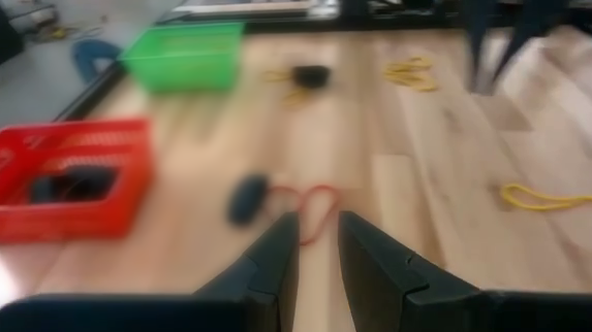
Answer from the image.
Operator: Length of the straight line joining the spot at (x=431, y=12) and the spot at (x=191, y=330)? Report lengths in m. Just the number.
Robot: 0.659
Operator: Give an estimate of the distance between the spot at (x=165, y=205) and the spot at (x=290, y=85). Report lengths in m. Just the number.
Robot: 0.243
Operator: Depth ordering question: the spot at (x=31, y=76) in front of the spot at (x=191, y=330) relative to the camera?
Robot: Nope
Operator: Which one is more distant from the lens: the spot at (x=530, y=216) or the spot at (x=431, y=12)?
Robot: spot at (x=431, y=12)
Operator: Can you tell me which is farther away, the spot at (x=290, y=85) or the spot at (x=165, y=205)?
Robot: spot at (x=290, y=85)
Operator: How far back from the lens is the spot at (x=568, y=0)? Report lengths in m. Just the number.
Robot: 0.237
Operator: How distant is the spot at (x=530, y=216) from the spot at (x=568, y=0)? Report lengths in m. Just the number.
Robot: 0.164
